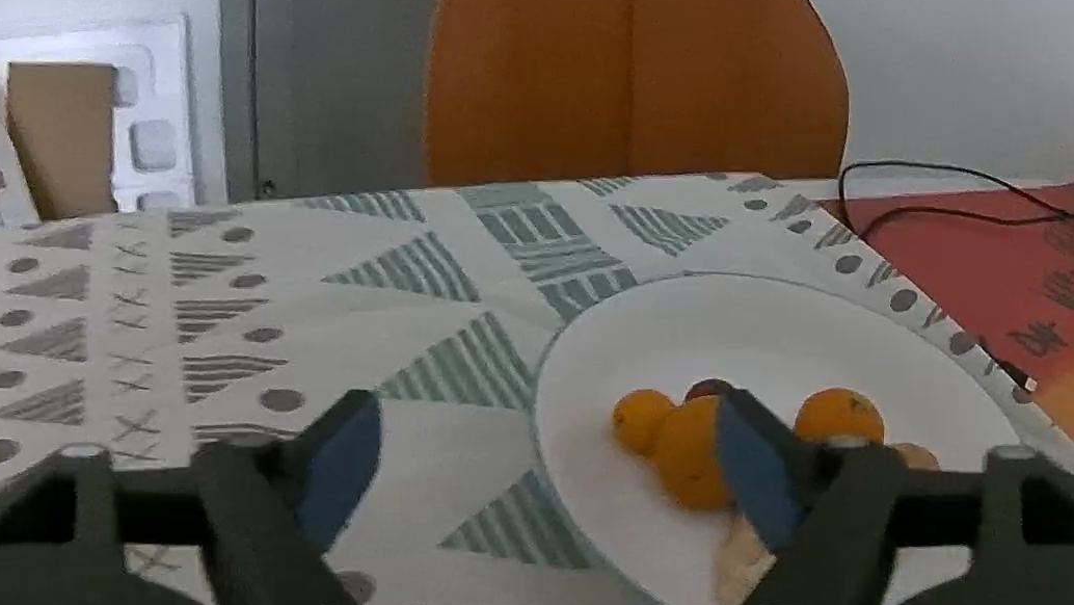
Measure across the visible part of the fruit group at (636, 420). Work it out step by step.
Real span ~ 2.5 cm
Endpoints: (623, 446), (653, 390)
Span in the image = sqrt((653 - 623)**2 + (446 - 390)**2) = 64 px
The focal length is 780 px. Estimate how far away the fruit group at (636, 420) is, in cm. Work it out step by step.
Distance = focal length * real span / span in the image = 780 * 2.5 / 64 = 30.5 cm
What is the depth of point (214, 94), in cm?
154.9
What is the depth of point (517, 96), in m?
0.702
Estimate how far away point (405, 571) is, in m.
0.243
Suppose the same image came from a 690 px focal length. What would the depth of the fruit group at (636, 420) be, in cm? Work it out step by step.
Distance = focal length * real span / span in the image = 690 * 2.5 / 64 = 27.0 cm
